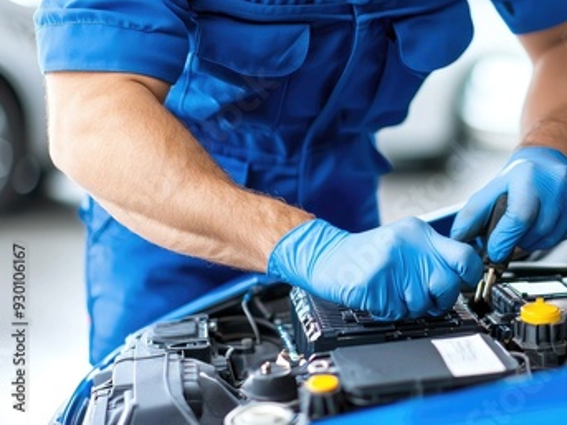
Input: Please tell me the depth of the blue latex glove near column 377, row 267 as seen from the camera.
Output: Roughly 1.18 m.
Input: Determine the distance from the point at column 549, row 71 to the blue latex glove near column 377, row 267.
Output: It's about 0.50 m.
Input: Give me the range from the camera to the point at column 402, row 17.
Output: It's 1.44 m away.
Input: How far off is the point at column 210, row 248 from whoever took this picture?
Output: The depth is 1.32 m.
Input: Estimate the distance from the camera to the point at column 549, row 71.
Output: 1.60 m from the camera.
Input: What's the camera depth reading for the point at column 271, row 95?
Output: Depth: 1.44 m.
